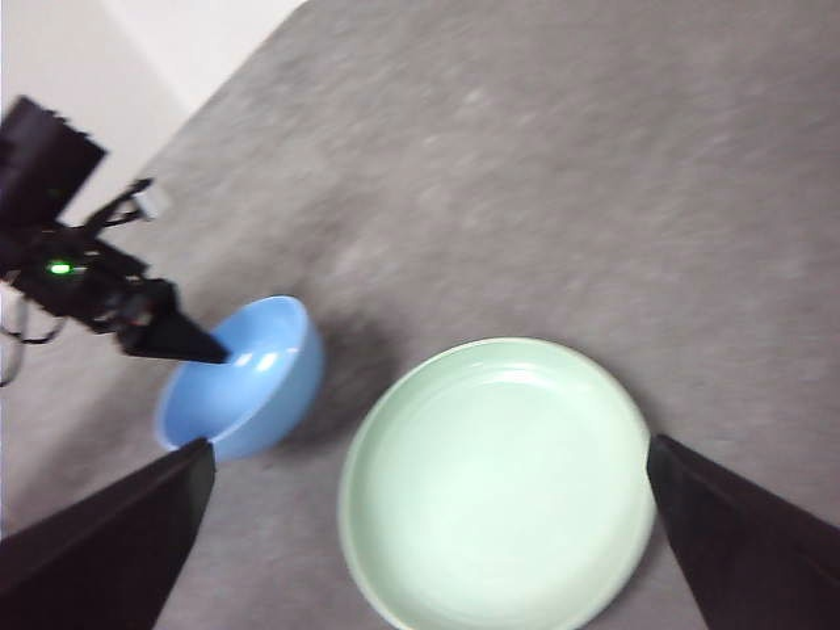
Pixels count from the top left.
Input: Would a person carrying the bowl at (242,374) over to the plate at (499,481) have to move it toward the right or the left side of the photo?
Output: Right.
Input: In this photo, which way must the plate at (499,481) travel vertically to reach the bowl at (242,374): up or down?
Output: Up.
